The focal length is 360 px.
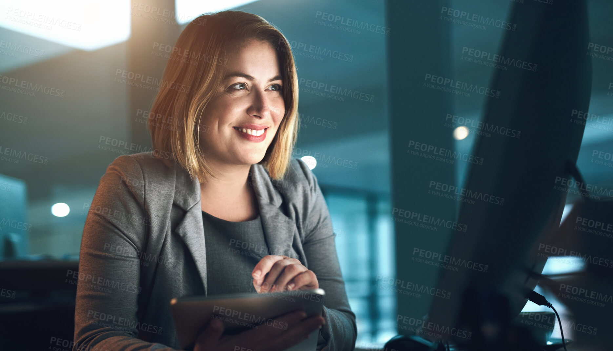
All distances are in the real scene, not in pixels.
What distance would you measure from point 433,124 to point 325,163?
0.77 meters

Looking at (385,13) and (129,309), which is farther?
(385,13)

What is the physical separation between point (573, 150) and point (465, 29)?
1.36 meters

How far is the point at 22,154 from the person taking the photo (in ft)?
8.75

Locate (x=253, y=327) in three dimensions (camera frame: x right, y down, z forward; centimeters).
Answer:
(-12, 35, 84)

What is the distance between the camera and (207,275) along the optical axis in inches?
47.9

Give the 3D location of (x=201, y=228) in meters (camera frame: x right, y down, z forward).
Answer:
(-0.35, 0.18, 1.20)

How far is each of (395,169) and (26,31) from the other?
2.89m

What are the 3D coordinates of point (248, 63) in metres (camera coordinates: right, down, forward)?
(-0.20, -0.39, 1.27)

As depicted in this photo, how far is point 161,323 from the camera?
116 cm

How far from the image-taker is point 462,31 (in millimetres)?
2125

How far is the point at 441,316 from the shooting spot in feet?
3.76

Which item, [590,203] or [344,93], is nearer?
[590,203]

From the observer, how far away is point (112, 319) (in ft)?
3.33

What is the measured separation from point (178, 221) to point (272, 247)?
344 mm

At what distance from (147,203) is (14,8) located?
255 cm

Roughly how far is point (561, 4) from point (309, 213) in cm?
107

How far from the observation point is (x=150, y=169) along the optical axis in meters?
1.20

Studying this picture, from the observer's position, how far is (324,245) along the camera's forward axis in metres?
1.48

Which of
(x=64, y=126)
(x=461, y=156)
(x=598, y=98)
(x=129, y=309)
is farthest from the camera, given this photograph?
(x=64, y=126)

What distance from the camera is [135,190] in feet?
3.67

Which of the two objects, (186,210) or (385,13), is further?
(385,13)

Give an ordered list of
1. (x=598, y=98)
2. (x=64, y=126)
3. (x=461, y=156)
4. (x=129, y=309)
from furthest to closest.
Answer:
(x=64, y=126) > (x=461, y=156) > (x=598, y=98) > (x=129, y=309)
